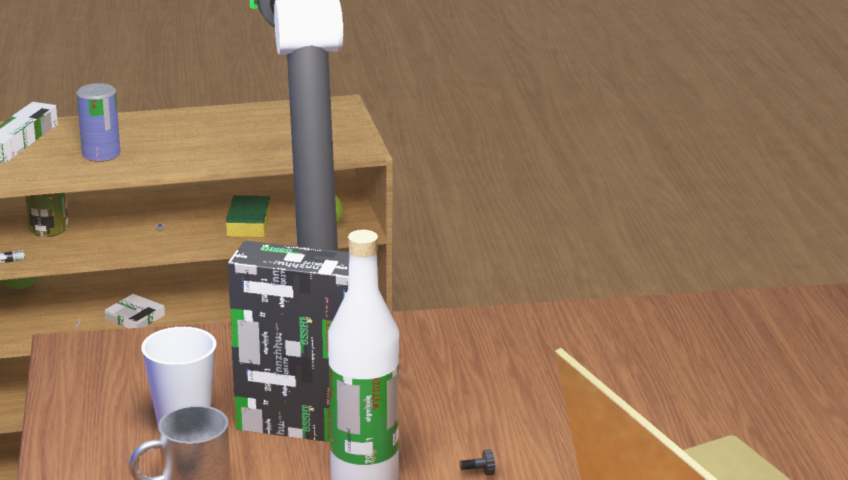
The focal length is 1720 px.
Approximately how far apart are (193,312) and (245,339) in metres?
1.17

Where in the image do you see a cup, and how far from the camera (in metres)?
(179, 368), 1.935 metres

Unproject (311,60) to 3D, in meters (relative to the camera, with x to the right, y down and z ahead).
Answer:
(-0.129, -0.206, 1.976)

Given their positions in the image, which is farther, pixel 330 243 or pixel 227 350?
pixel 227 350

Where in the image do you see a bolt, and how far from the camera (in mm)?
(480, 463), 1929 mm

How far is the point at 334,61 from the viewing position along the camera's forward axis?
555.5cm

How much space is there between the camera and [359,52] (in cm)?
563.0

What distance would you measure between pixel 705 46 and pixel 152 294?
3012 millimetres

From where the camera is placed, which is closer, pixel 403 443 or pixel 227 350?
pixel 403 443

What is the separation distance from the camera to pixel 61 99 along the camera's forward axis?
524.4 centimetres

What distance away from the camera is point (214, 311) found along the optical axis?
3115 mm

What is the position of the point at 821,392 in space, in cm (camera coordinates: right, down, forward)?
(48.6, 18.6, 210.3)

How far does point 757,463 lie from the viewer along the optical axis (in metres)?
1.94

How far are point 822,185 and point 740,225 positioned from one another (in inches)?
14.53

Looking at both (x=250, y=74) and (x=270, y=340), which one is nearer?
(x=270, y=340)

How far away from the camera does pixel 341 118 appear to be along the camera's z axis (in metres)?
3.14

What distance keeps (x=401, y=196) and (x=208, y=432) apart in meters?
2.75

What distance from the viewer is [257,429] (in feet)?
6.59

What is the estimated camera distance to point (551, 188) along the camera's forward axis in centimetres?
470.5
